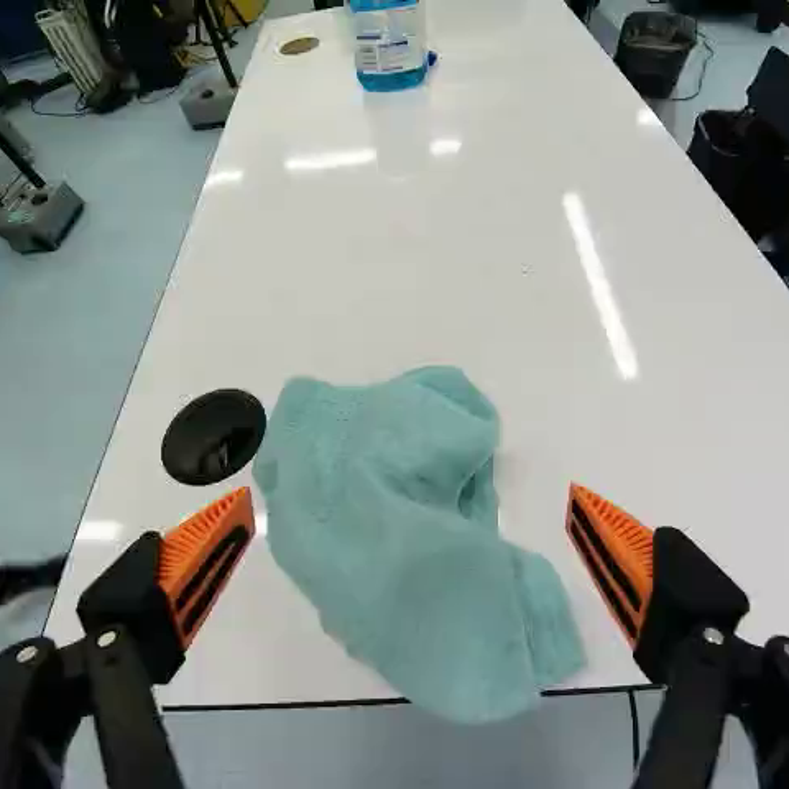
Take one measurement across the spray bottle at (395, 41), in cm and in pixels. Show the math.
Actual size ≈ 10.4 cm
Opposite edges: (354, 47), (426, 38)
Size in pixels = sqrt((426 - 354)^2 + (47 - 38)^2) = 73 px
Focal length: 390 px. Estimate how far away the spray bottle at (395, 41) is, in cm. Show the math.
Depth = focal length * actual size / size in pixels = 390 * 10.4 / 73 = 55.6 cm
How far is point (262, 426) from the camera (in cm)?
31.5
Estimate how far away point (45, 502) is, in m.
1.181
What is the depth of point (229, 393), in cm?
33.8
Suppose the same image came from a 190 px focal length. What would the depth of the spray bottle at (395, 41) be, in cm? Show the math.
Depth = focal length * actual size / size in pixels = 190 * 10.4 / 73 = 27.1 cm
